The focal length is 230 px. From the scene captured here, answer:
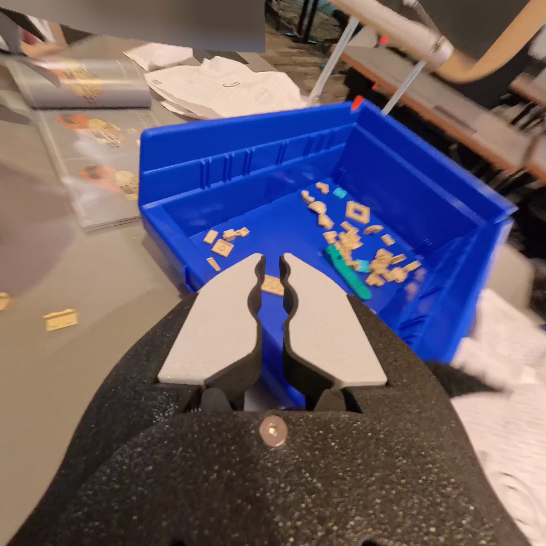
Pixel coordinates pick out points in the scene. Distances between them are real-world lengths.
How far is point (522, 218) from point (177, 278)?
6.983 feet

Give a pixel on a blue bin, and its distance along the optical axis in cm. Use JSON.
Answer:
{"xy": [245, 138], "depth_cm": 19.6}

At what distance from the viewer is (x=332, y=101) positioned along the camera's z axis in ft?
9.295

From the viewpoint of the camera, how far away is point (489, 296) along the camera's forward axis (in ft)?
0.846

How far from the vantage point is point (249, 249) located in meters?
0.243

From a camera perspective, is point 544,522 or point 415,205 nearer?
point 544,522

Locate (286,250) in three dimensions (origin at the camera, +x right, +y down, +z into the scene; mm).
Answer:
(15, -25, 256)

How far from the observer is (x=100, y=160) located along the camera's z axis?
24.6cm

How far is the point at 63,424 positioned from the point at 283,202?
27.9cm

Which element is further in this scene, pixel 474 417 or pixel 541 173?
pixel 541 173

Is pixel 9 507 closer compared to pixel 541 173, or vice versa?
pixel 9 507

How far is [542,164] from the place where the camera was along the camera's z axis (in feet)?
3.554

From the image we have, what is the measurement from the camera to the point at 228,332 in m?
0.078

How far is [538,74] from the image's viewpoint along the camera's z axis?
2.797 m

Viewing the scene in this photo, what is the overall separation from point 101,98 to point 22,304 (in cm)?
26.0

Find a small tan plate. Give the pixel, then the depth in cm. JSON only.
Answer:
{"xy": [272, 286], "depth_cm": 22.3}

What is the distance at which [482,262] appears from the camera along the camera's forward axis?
18.1cm

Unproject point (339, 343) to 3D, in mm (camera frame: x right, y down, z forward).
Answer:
(22, 23, 75)

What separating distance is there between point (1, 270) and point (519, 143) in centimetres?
218.0
